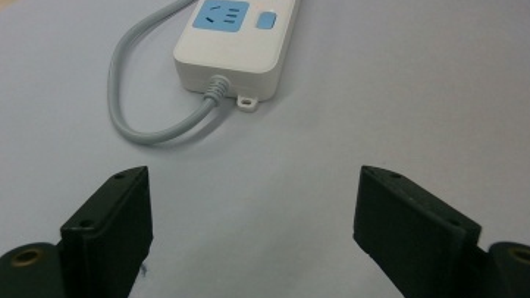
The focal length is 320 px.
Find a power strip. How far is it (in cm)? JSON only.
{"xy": [234, 40], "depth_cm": 21.2}
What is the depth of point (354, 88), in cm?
22.2
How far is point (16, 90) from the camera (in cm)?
24.9
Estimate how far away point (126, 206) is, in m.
0.080
